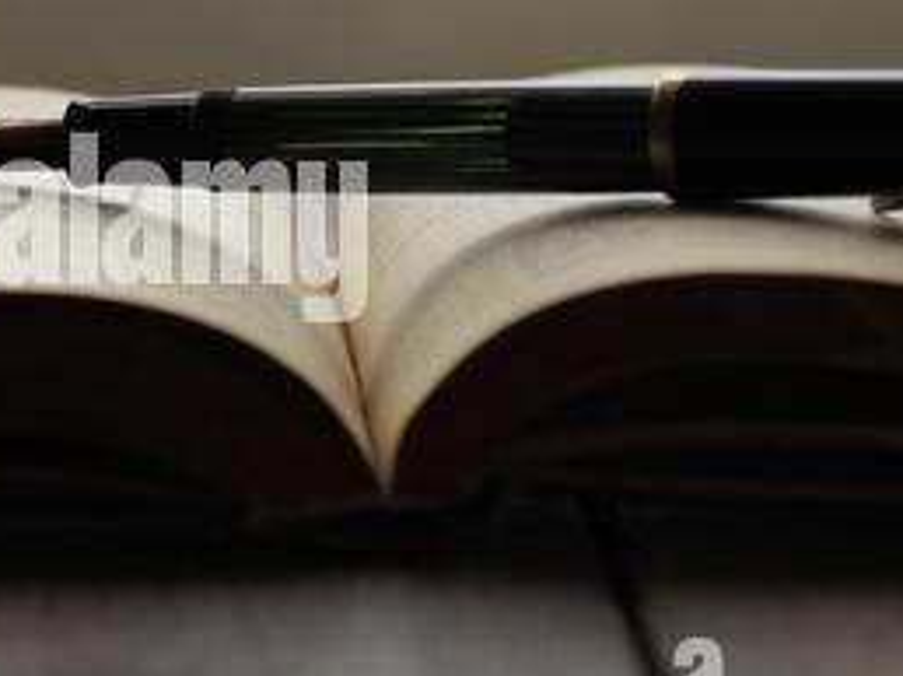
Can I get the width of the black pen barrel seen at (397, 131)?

1.1 centimetres

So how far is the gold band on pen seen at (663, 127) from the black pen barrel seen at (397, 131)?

2.8 centimetres

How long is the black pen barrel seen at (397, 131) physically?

6.2 centimetres

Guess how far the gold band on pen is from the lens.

39.1 centimetres

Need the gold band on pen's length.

1.3 centimetres

